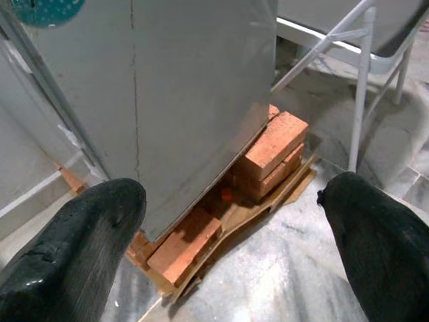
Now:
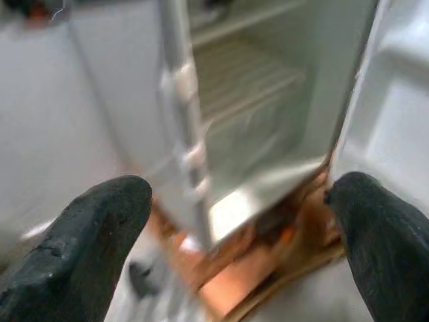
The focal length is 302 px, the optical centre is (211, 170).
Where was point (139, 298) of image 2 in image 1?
hidden
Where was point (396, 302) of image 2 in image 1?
on the gripper
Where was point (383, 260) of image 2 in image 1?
on the gripper
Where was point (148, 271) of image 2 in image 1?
hidden
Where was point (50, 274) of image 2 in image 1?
on the gripper
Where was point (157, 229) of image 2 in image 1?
hidden
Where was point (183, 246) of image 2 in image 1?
hidden
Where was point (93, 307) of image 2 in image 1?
on the gripper
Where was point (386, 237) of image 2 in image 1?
on the gripper
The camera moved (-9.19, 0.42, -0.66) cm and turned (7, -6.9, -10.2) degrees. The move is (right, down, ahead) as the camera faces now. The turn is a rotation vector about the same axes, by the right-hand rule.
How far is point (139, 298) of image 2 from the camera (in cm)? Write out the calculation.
Same point in image 1: hidden, so can't triangulate
Depth ≈ 79.4 cm
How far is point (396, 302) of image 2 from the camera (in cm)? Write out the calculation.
Same point in image 1: it moves with the camera, so can't triangulate
Depth ≈ 6.8 cm
